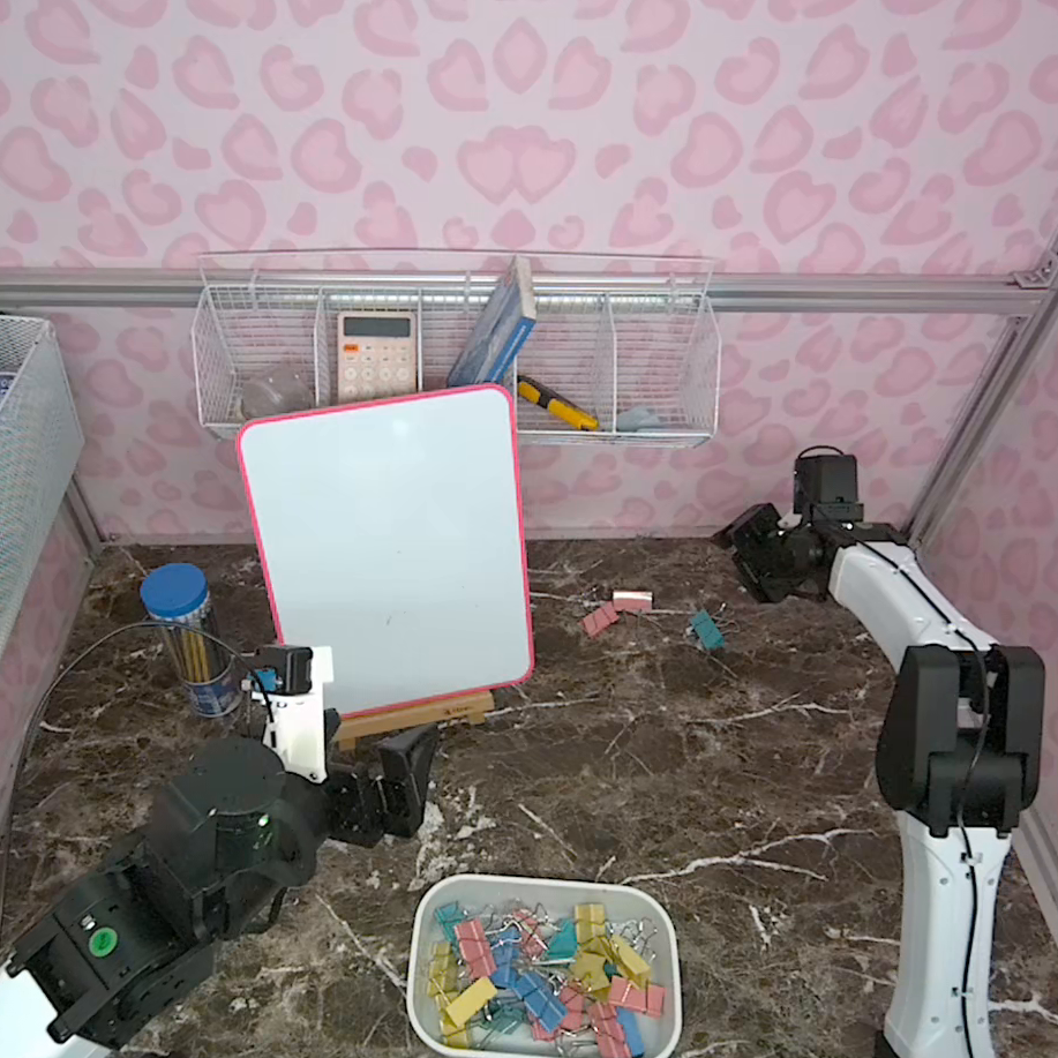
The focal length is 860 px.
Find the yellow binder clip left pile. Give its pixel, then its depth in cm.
(458, 1000), 77.9 cm
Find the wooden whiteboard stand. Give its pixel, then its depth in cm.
(469, 706), 99.0 cm
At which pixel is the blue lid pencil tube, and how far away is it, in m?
(177, 598), 0.905 m
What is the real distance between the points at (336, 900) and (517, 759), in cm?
25.7
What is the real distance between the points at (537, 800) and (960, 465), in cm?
72.4
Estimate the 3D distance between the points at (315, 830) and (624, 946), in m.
0.394
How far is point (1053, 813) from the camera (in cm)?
101.2
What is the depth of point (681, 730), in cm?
103.1
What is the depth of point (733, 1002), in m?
0.832
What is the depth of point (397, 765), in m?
0.581
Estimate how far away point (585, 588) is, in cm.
116.8
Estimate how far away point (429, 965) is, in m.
0.849
